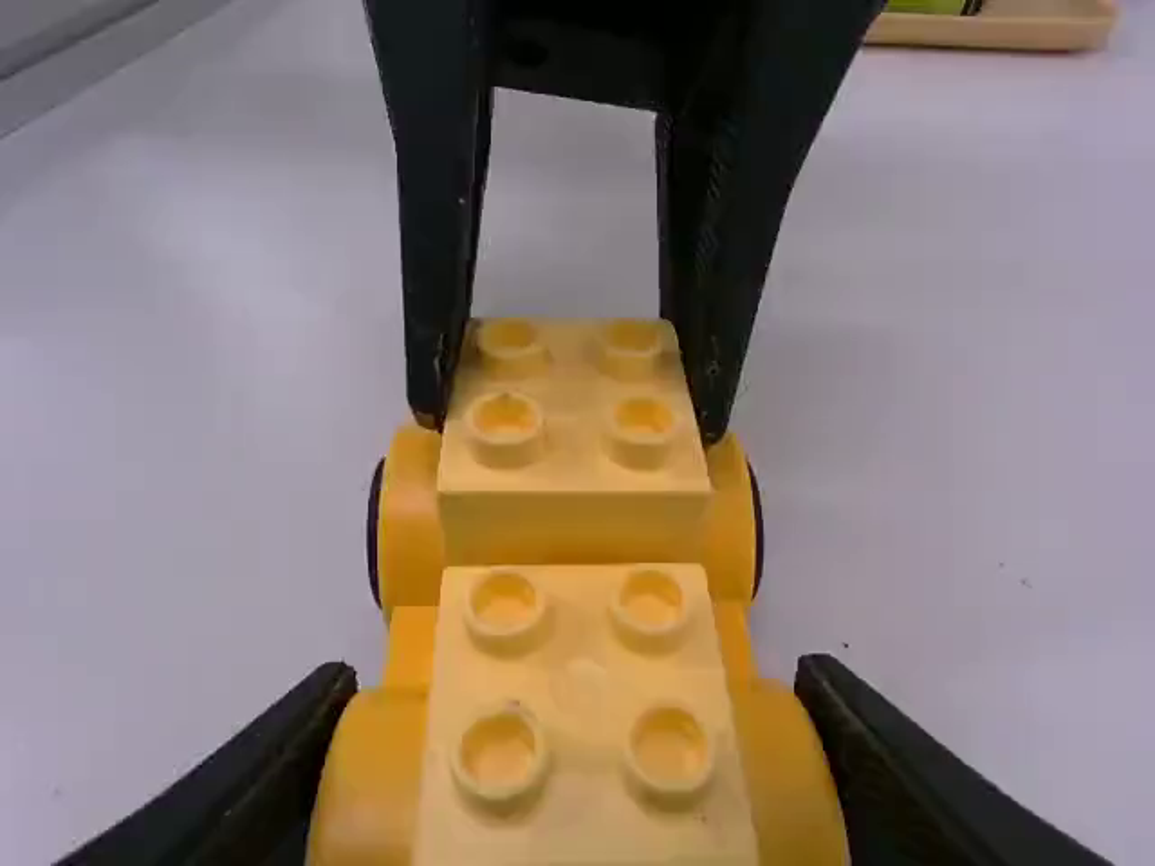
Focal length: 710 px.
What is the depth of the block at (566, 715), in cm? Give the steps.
True size: about 3.1 cm
Edge pixels: (430, 715), (731, 715)
Apparent size = 731 - 430 = 301 px
Distance from the camera = focal length * true size / apparent size = 710 * 3.1 / 301 = 7.3 cm
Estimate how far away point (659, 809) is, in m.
0.066
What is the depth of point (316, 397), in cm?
16.8
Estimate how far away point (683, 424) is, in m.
0.091
